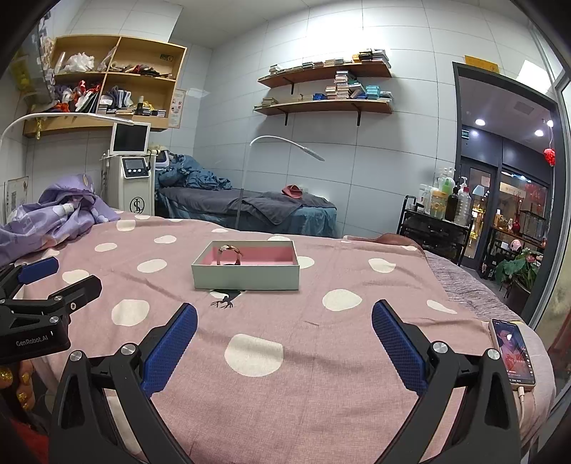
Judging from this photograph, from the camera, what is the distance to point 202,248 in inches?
22.08

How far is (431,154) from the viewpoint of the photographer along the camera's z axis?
111.6 centimetres

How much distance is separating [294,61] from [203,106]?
155.4 centimetres

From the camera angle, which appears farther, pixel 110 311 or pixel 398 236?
pixel 398 236

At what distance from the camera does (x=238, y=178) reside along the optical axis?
2.244 metres

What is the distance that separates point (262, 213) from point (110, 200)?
1.215 metres

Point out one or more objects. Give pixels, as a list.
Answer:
- tan strap (230, 253)
- phone (511, 351)

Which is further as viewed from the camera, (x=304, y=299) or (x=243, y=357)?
(x=304, y=299)

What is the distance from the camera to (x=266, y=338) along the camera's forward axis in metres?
0.255

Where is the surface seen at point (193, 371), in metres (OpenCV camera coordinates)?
(-0.097, 0.139, 0.187)

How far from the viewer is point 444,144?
104.4cm

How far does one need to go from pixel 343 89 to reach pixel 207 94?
2.164m

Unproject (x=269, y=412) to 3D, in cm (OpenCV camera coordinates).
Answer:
(-1.4, 15.3, 15.1)

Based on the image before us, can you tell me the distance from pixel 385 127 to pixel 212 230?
1.333 meters

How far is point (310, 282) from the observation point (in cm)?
41.9

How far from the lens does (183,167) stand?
1.881 metres

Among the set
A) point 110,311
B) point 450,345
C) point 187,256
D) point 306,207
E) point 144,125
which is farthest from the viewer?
point 144,125

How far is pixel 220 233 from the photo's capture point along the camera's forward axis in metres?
0.680
